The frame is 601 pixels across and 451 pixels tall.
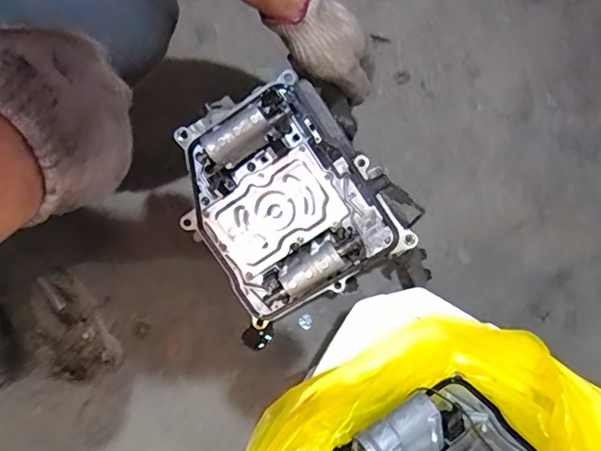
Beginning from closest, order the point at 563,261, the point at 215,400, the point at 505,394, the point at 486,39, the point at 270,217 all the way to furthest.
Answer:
the point at 505,394, the point at 270,217, the point at 215,400, the point at 563,261, the point at 486,39

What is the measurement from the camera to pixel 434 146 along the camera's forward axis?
0.722 meters

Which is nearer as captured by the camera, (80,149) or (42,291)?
(80,149)

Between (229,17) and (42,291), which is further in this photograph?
(229,17)

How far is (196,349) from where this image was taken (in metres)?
0.634

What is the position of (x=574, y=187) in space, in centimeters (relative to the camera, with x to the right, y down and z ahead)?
(38.1, -5.3, 70.5)

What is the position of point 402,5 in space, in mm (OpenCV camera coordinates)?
(157, -340, 784)

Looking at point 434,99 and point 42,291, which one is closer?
point 42,291

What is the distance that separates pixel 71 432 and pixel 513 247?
1.993 feet

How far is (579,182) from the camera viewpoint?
0.708m

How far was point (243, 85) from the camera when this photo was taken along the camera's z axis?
75.0 centimetres

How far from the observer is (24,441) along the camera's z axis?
1.980ft

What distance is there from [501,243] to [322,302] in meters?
0.254

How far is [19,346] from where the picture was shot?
0.633m

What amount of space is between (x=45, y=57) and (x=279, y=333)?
1.526 ft

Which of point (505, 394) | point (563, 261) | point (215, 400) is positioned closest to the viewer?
point (505, 394)

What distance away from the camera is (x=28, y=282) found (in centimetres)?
65.1

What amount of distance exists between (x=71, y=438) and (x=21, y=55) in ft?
1.715

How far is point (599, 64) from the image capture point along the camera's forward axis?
2.545 feet

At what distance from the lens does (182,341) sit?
63.7 centimetres

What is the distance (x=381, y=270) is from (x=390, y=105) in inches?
9.82

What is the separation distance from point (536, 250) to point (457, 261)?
10.7 centimetres

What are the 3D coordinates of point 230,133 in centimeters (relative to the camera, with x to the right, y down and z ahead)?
(-6.6, -8.7, 48.3)
